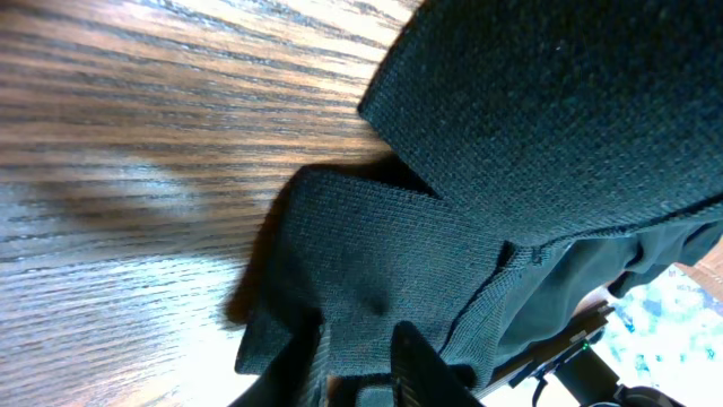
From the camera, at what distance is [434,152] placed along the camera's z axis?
7.5 cm

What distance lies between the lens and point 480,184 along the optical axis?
0.074 m

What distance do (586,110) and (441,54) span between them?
2.6 cm

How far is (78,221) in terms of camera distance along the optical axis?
0.063m

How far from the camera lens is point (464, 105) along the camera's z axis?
0.068 m

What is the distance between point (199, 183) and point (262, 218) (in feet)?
0.059

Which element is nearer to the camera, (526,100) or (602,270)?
(526,100)

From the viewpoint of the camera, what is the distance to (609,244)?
248 millimetres

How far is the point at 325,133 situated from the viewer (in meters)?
0.077

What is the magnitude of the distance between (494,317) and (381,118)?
6.9 centimetres

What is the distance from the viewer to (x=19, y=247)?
0.061 meters

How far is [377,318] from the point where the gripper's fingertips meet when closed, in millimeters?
6

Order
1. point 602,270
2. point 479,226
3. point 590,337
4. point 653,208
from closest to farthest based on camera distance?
1. point 653,208
2. point 479,226
3. point 602,270
4. point 590,337

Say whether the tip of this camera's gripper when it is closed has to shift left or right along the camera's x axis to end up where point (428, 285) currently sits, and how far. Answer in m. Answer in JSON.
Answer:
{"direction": "right", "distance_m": 0.018}

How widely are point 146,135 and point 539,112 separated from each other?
0.066 m

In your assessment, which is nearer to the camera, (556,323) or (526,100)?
(526,100)

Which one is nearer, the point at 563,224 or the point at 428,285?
the point at 563,224

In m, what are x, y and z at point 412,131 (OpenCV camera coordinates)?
(0.010, -0.015, 0.075)

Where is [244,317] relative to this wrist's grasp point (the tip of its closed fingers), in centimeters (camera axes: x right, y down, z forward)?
(-3.4, -0.1, 1.2)

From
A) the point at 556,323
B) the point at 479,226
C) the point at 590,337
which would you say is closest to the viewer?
the point at 479,226

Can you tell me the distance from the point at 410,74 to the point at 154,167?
0.163 ft

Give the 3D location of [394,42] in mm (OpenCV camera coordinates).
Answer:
(6, -31, 70)

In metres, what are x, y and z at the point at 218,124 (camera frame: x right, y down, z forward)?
(-0.025, -0.014, 0.064)

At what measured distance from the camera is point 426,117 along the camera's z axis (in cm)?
7.3

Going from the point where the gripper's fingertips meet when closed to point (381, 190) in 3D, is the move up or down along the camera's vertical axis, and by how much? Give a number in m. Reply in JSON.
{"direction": "up", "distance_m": 0.037}

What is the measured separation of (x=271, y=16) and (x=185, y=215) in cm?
4.1

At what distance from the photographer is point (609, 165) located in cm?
6.1
